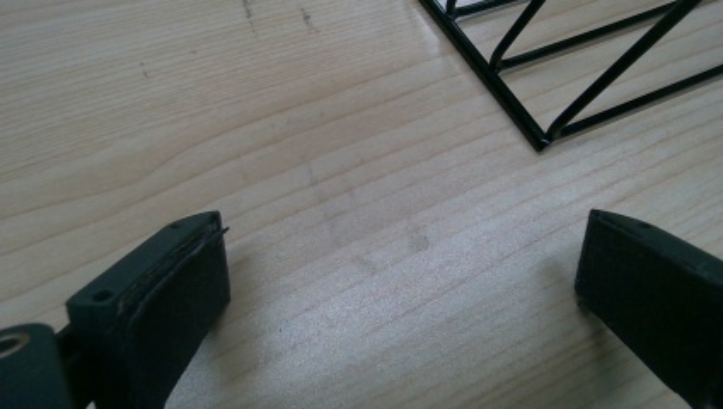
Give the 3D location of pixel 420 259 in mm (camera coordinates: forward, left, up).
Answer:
(105, -17, -16)

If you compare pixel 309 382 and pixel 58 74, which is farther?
pixel 58 74

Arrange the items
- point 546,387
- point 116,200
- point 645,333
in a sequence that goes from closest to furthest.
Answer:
point 645,333 → point 546,387 → point 116,200

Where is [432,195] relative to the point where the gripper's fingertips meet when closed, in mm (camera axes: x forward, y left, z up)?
(0, -12, 10)

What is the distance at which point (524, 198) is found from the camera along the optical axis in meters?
0.11

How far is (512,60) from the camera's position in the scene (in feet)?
0.44

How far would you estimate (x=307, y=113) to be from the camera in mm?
128

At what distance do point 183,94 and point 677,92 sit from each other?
17.6 centimetres

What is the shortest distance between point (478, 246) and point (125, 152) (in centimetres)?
11.7

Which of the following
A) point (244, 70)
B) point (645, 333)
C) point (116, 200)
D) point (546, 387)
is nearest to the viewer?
point (645, 333)

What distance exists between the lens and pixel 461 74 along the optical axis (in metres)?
0.14

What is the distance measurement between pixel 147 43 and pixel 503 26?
0.459 ft

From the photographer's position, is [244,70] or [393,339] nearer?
[393,339]

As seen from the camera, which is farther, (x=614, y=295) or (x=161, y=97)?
(x=161, y=97)

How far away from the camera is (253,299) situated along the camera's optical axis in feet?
0.33

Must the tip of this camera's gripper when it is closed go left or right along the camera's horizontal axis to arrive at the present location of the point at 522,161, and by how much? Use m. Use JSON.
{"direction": "right", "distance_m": 0.042}

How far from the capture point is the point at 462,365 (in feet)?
0.30

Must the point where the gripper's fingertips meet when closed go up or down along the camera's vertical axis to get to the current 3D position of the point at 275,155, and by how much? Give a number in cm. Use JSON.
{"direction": "up", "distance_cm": 2.3}

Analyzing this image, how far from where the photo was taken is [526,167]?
117 mm

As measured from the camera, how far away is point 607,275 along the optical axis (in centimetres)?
7.5

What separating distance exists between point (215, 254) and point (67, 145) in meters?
0.09

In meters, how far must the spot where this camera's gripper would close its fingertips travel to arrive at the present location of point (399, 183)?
0.01

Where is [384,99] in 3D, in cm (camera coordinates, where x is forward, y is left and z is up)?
(13.0, -0.8, 3.7)

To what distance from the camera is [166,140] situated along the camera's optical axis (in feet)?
0.41

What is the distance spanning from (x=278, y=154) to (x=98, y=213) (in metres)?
0.06

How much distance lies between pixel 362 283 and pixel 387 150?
4.4 centimetres

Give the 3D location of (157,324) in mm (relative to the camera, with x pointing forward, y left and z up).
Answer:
(63, 35, -21)
